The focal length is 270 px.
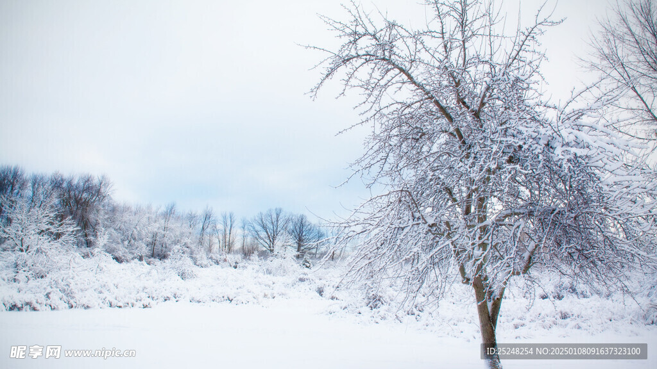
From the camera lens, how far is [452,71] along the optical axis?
358cm

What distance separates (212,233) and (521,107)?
6092 centimetres

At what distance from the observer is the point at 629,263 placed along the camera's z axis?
347 cm

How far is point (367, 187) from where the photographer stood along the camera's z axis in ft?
14.6

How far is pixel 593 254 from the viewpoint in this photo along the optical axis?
10.5 ft

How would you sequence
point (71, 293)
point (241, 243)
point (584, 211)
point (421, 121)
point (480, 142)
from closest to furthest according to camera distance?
point (584, 211) < point (480, 142) < point (421, 121) < point (71, 293) < point (241, 243)

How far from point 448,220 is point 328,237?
1.77m

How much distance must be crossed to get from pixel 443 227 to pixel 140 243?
4028cm

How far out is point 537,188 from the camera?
136 inches

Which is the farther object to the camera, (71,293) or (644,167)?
(71,293)

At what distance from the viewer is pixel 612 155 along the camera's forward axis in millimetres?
2949

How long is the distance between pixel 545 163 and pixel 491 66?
1335 millimetres

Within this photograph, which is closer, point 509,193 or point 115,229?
point 509,193

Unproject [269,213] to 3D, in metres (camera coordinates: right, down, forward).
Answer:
(-10.53, 5.12, 48.53)

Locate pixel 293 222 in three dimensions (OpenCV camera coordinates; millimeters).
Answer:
(-4986, 5444, 38594)

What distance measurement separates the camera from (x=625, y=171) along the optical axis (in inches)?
118

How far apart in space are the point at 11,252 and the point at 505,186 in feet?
70.0

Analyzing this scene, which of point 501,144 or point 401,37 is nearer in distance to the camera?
point 501,144

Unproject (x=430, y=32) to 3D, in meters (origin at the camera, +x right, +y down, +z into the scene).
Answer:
(1.55, -2.29, 4.09)

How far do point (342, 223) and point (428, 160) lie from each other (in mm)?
1717

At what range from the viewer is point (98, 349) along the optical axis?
6.36 m

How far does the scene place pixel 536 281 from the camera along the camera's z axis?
3877 millimetres

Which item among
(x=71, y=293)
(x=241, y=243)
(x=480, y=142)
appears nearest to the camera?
(x=480, y=142)
